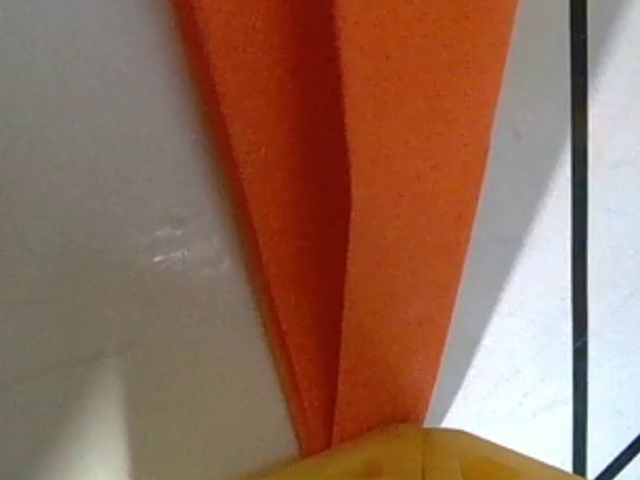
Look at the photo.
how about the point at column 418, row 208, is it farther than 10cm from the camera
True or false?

false

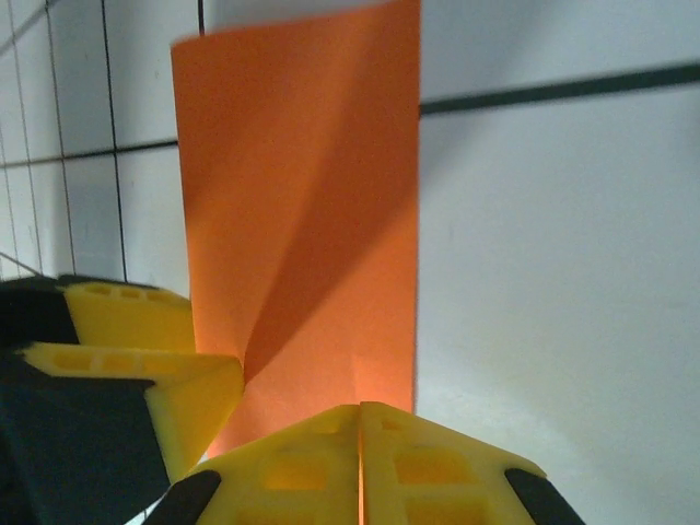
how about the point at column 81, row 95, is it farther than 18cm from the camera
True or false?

true

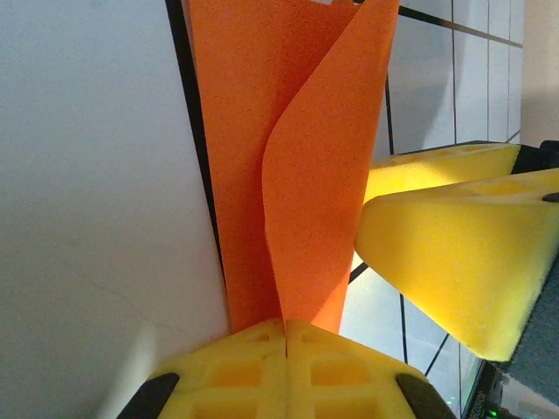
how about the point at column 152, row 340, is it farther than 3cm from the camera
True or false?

true

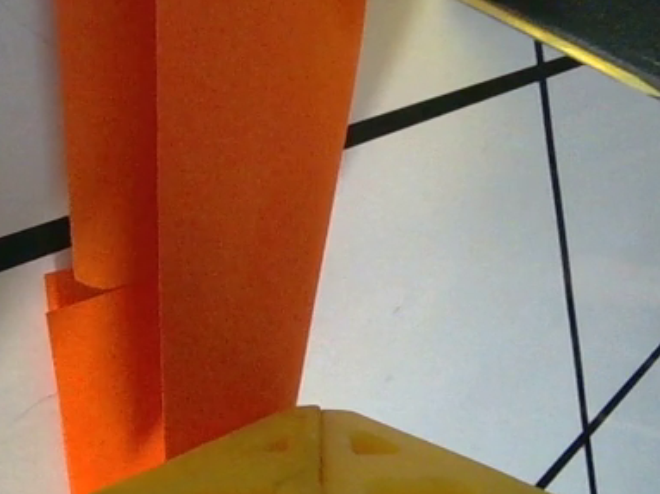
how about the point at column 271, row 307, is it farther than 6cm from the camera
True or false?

true

